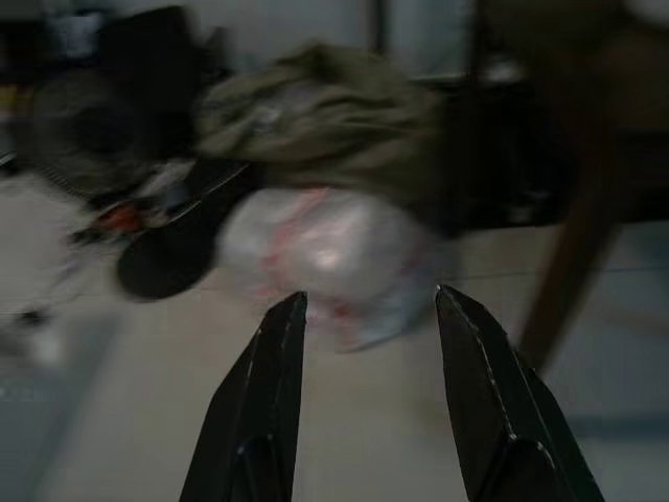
Along the camera's viewing axis, pixel (272, 155) is 106 centimeters out.
Pixel (393, 188) has a depth from the camera of 106 centimeters.
Between pixel (211, 419) and pixel (297, 231), the more distant from the lens is pixel (297, 231).
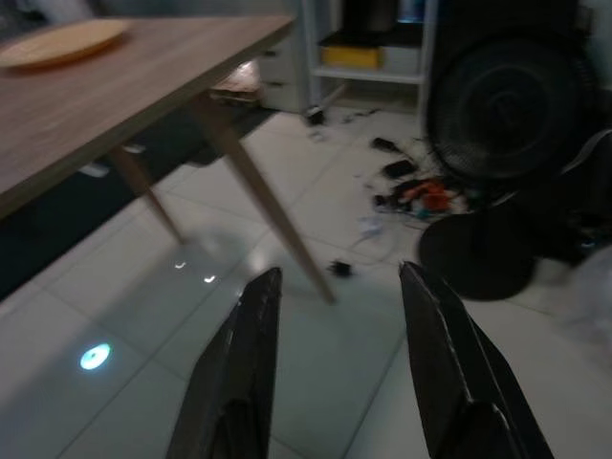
Along the camera's viewing axis, pixel (364, 249) is 116 centimeters out.
Pixel (456, 338) has a depth from the camera of 8 centimeters.
Between pixel (513, 99) and pixel (174, 244), the more distant from the lens is pixel (174, 244).
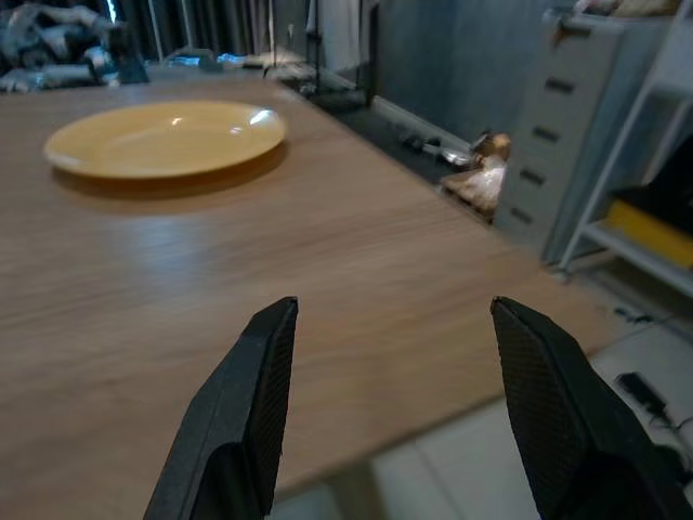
Along the camera's viewing axis, pixel (190, 254) is 25 centimeters out.
Pixel (302, 232) has a depth from the camera of 27 centimeters.
Between pixel (95, 131) and pixel (114, 354), the more distant from the lens is pixel (95, 131).
